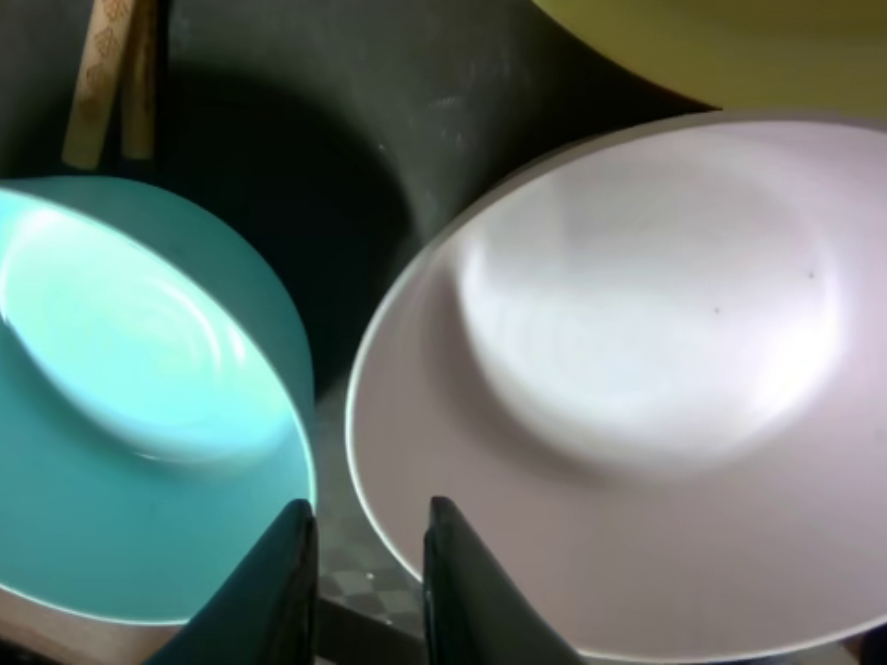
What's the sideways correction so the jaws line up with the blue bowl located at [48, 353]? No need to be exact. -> Left 9 cm.
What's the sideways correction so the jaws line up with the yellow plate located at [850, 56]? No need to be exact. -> Right 9 cm.
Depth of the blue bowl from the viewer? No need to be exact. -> Approx. 18 cm.
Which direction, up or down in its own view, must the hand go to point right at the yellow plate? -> Up.
